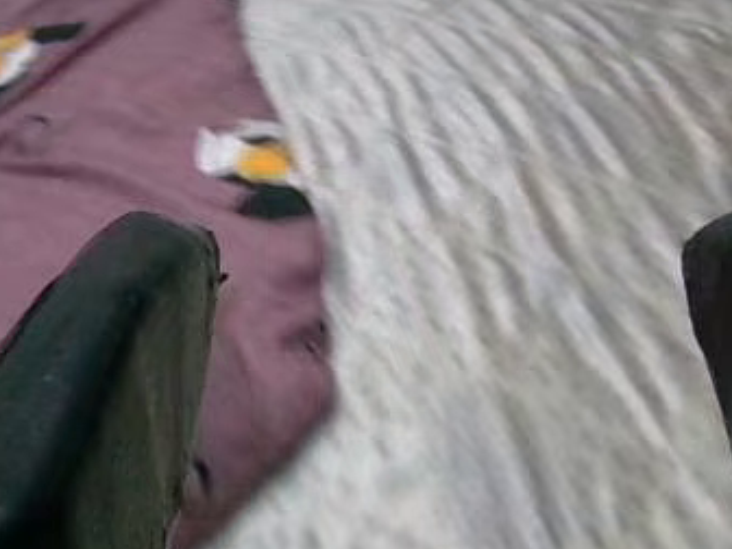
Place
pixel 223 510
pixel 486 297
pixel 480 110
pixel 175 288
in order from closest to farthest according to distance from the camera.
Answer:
pixel 175 288 → pixel 223 510 → pixel 486 297 → pixel 480 110

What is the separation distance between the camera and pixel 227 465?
39.4 cm

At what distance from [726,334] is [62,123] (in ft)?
2.06

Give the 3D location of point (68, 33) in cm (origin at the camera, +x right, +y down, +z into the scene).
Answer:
(-26.7, -21.7, 78.8)

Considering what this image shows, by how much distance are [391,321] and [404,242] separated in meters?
0.07

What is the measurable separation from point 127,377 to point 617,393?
401 millimetres

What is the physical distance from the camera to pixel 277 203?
1.868 feet

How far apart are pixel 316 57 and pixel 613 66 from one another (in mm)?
253

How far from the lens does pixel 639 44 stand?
738mm

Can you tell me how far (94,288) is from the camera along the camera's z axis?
7.7cm

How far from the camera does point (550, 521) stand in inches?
15.39

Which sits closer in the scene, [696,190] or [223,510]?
[223,510]

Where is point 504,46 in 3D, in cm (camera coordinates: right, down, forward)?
(12.1, -19.8, 75.5)

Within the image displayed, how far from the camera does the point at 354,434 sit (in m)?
0.44

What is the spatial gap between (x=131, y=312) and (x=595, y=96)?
648 mm

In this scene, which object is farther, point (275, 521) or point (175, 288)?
point (275, 521)

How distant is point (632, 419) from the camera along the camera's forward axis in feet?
1.41

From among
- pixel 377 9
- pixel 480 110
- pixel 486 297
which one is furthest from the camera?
pixel 377 9

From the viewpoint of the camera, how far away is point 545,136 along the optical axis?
2.094ft

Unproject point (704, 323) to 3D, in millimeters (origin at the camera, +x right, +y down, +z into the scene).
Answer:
(39, 6, 103)

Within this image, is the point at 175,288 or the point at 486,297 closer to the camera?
the point at 175,288

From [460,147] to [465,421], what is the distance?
10.24 inches

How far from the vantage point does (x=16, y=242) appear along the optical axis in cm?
55.6
